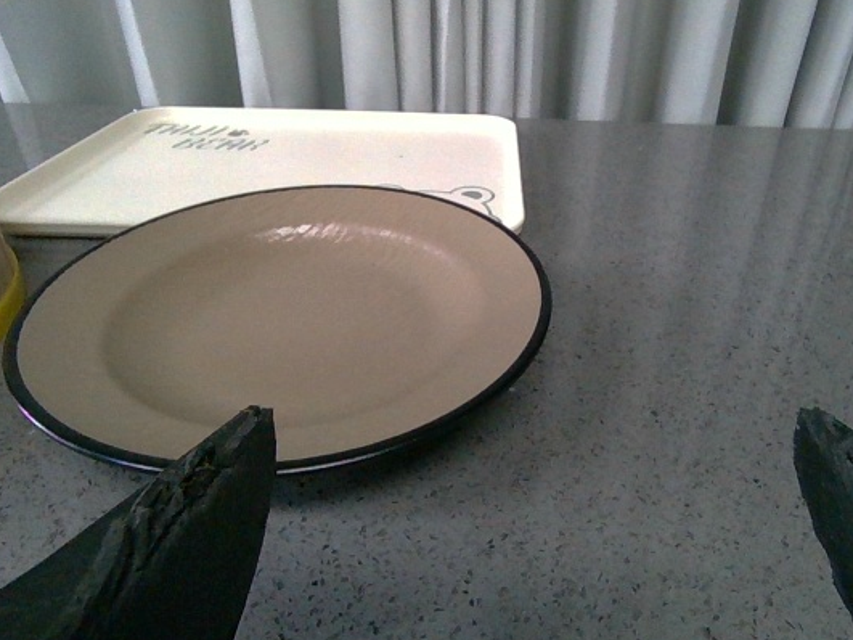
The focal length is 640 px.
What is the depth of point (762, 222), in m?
0.474
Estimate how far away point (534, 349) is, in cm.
24.9
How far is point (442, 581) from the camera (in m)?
0.216
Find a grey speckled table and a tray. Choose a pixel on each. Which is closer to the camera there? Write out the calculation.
Grey speckled table: at (726, 340), depth ≈ 34.3 cm
Tray: at (277, 156), depth ≈ 57.2 cm
Compare the depths: 34.3 < 57.2
Closer: grey speckled table
